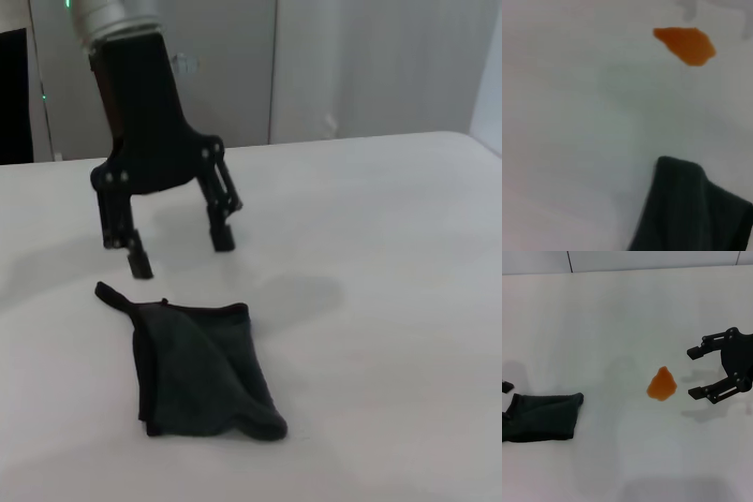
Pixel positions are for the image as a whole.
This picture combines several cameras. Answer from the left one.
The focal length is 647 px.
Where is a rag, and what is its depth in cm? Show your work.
Position in the image: (196, 370)
Edge pixels: (137, 378), (252, 340)
Size in pixels = √((252 - 137)² + (378 - 340)²) = 121 px
Physical size ≈ 8.4 cm
Distance from the camera = focal length · physical size / size in pixels = 647 · 8.4 / 121 = 44.9 cm
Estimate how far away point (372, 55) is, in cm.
131.6
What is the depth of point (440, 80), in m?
1.11
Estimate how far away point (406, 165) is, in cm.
69.8
